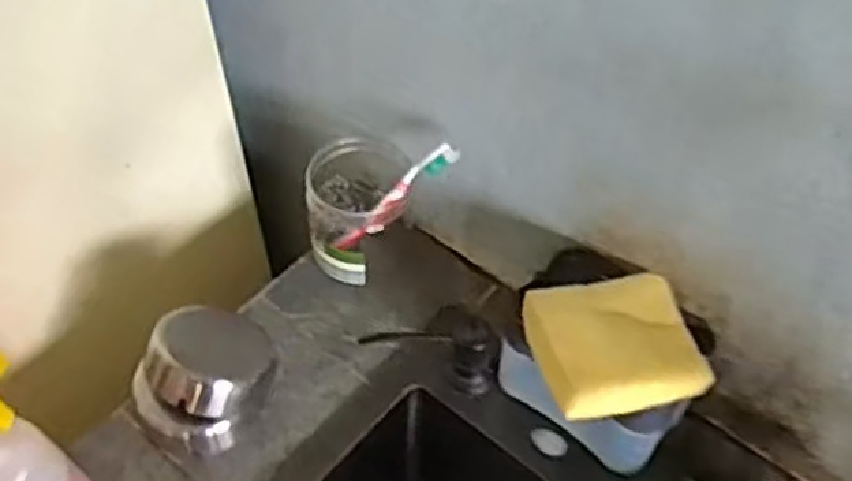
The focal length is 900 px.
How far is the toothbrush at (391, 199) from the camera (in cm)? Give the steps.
Opposite edges: (342, 249), (452, 147)
True size across the view ≈ 12.3 cm
Size in pixels = √((452 − 342)² + (249 − 147)²) = 150 px
Distance from the camera = focal length × true size ÷ size in pixels = 900 × 12.3 ÷ 150 = 73.8 cm
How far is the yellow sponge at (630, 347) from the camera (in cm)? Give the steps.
Opposite edges: (532, 359), (690, 332)
True size across the view ≈ 11.1 cm
Size in pixels = √((690 − 532)² + (359 − 332)²) = 160 px
Distance from the camera = focal length × true size ÷ size in pixels = 900 × 11.1 ÷ 160 = 62.4 cm
